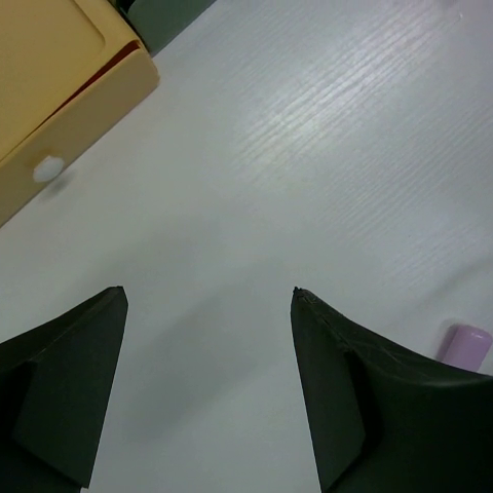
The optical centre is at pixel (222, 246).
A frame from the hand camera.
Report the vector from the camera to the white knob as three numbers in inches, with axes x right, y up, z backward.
[-4.1, 1.9, -9.6]
